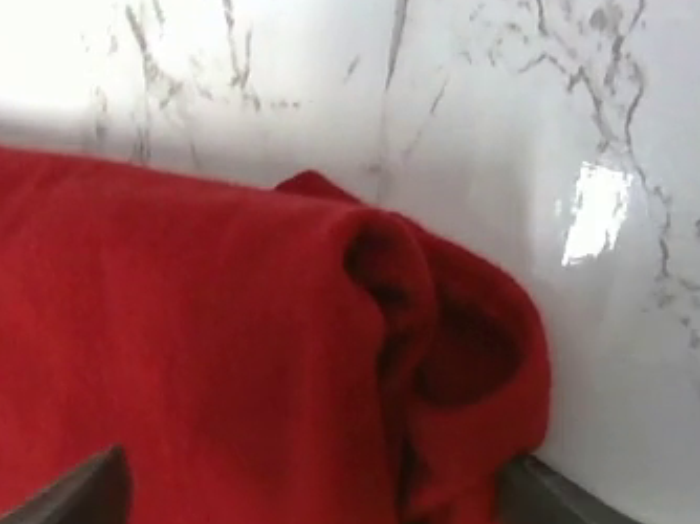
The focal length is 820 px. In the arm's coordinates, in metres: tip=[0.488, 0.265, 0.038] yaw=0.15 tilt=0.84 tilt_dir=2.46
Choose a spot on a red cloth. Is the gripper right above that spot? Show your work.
Red cloth: at (315, 376)
Going straight down, the gripper lands at: (312, 470)
Offset right in the image ≈ 0.005 m
Offset up in the image ≈ 0.020 m
Image right, in the arm's axes = (cos(yaw), sin(yaw)) = (cos(0.15), sin(0.15)) = (0.989, 0.149)
Image up, in the arm's axes = (-sin(yaw), cos(yaw)) = (-0.149, 0.989)
Move = offset right × image right + offset up × image up = 0.005 × (0.989, 0.149) + 0.020 × (-0.149, 0.989) = (0.002, 0.021) m
New position = tip + move = (0.488, 0.265) + (0.002, 0.021) = (0.490, 0.286) m
Length of the move = √(0.002² + 0.021²) = 0.021 m
Lined up (within 0.02 m)? 0.021 ≥ 0.02, so no
